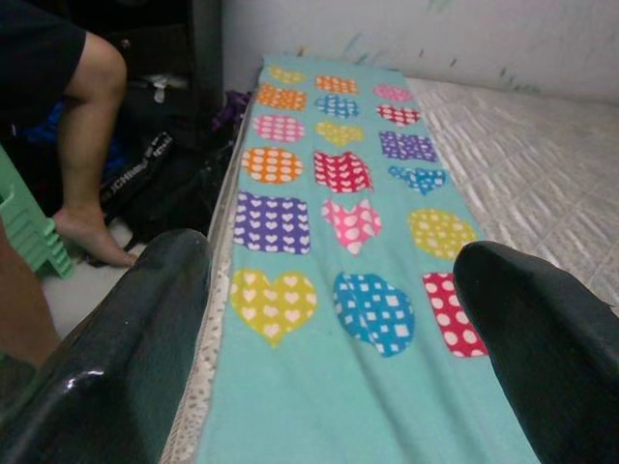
How much extra distance from the camera does the spot at (104, 85) have compared with the spot at (320, 350) (centimetres)? A rough figure will do.
Answer:
Looks like 35 cm.
How much extra distance from the camera does the spot at (147, 89) have compared with the spot at (181, 311) (centimetres)? A rough figure will do.
Answer:
Looks like 95 cm.
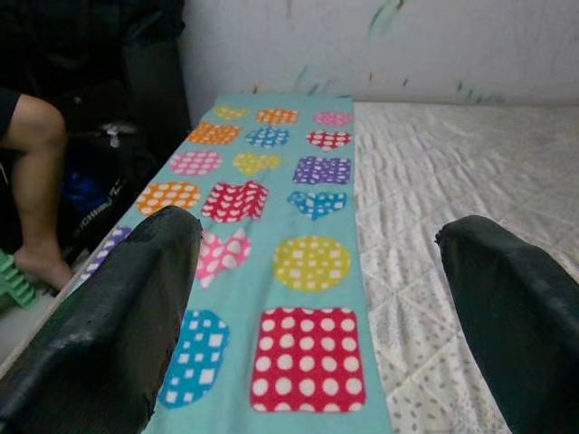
How much extra distance from the camera does the spot at (571, 169) have compared with the spot at (212, 207) (centimetres)? A rough figure will do.
Answer:
Looks like 14 cm.
How much extra distance from the camera does the spot at (517, 116) have compared with the spot at (444, 158) (centimetres)? A rough figure will do.
Answer:
Looks like 25 cm.
